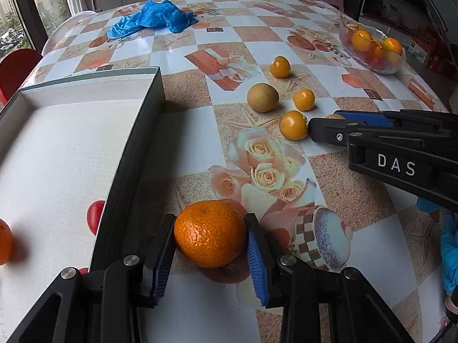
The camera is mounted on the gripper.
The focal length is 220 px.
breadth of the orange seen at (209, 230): 3.4 centimetres
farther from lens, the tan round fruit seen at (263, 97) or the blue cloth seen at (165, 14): the blue cloth
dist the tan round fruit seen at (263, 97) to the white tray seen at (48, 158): 19.9 centimetres
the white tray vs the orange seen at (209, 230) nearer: the orange
